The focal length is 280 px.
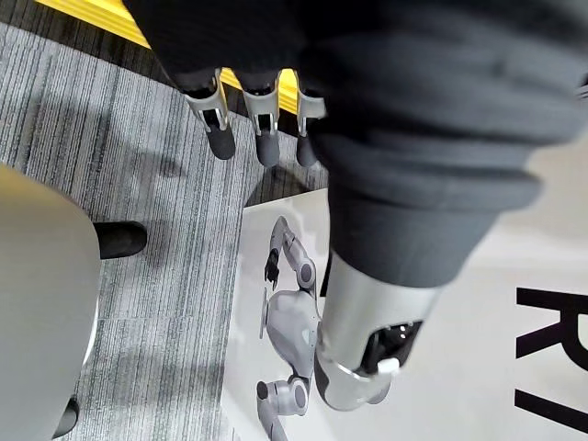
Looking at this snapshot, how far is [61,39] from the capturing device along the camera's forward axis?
513 mm

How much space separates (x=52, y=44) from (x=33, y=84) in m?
0.09

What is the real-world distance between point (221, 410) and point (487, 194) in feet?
2.45

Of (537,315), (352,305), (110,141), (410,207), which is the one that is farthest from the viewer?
(110,141)

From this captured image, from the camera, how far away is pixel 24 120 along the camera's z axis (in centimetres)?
48.0

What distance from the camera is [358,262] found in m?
0.07

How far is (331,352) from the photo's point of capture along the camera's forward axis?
100 mm

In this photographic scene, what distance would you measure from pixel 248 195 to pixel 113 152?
28.1 cm

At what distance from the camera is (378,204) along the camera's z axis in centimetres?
6.3

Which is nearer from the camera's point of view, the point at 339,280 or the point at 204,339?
the point at 339,280

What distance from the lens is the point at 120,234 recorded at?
51.7 centimetres

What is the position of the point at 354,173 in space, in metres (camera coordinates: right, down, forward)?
(0.011, -0.012, 0.062)

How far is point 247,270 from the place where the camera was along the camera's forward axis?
0.64 m

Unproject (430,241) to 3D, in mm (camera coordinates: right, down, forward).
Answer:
(30, 3, 64)

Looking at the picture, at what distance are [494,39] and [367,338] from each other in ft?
0.26

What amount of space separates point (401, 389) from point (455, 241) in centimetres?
26.9

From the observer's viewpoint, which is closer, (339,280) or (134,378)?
(339,280)

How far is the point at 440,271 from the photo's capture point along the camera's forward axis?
69 mm

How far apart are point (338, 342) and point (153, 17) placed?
106 mm

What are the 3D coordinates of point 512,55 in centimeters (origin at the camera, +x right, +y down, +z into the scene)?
(3.3, -2.8, 4.4)

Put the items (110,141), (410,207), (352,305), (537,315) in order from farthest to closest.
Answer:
(110,141)
(537,315)
(352,305)
(410,207)

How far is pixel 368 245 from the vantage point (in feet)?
0.23

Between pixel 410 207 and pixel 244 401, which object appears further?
pixel 244 401
